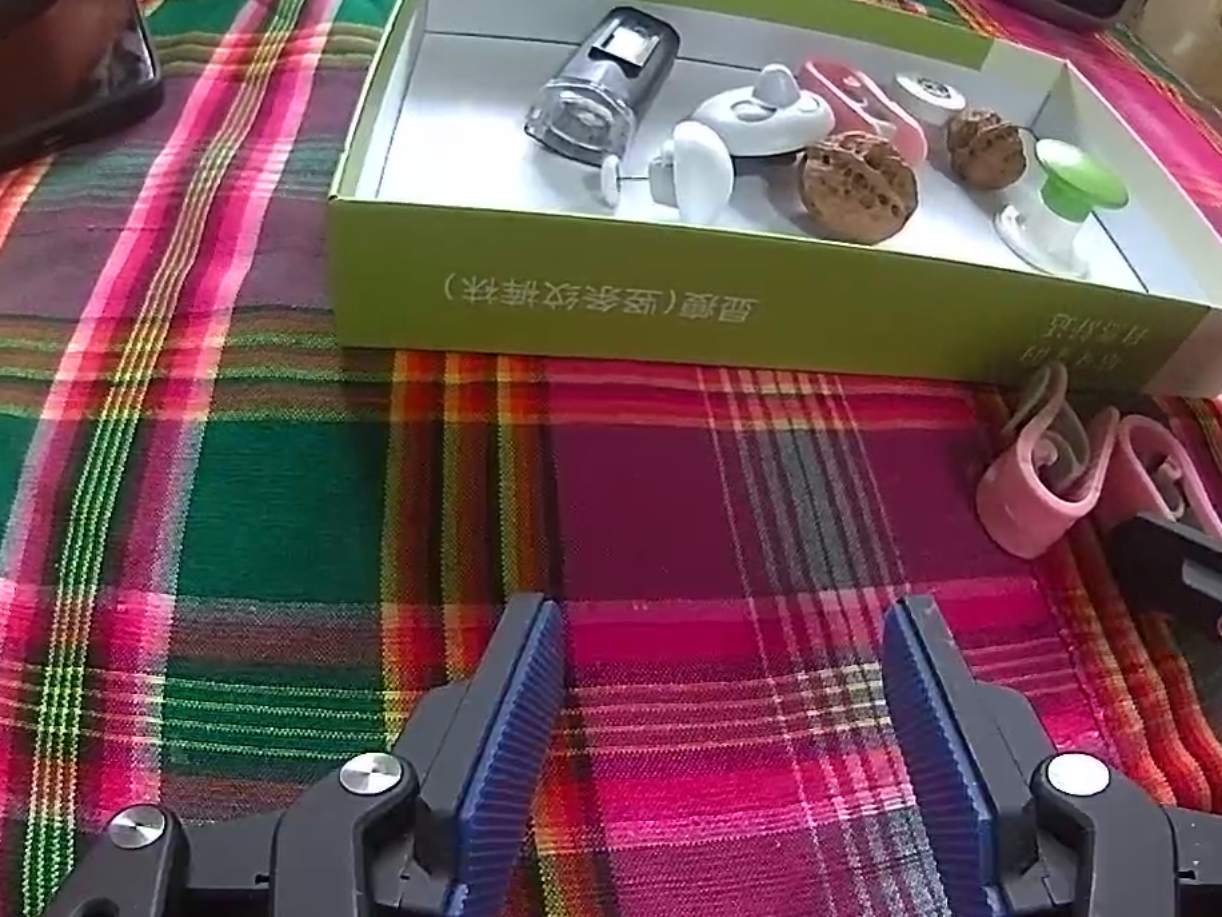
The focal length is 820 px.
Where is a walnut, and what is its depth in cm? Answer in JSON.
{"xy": [858, 183], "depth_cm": 19.8}
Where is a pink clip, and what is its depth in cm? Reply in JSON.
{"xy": [858, 104], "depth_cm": 24.5}
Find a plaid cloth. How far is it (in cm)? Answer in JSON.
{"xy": [43, 521], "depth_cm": 10.9}
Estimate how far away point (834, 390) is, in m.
0.179
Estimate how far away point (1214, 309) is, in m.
0.185
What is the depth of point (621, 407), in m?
0.160
